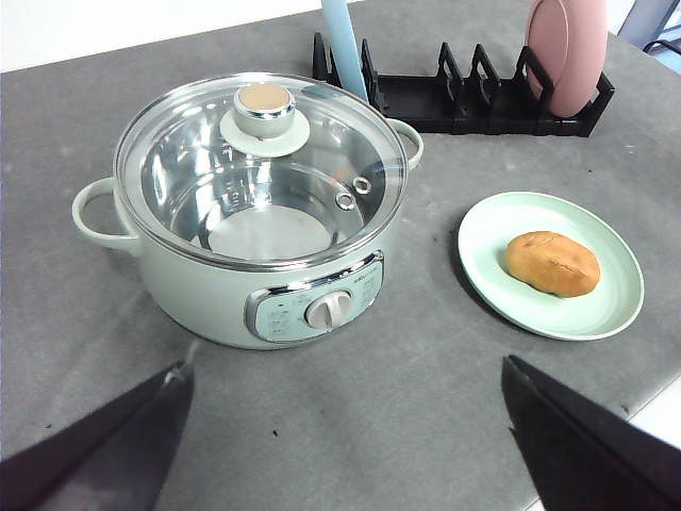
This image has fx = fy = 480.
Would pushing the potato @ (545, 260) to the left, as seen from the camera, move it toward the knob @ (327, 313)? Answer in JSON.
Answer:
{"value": "yes"}
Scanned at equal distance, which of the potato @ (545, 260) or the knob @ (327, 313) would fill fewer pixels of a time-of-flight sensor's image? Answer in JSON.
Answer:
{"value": "the knob"}
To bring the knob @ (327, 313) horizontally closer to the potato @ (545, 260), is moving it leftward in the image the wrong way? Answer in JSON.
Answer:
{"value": "yes"}
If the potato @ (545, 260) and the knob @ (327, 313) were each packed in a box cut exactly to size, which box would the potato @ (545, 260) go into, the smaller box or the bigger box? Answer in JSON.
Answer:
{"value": "the bigger box"}
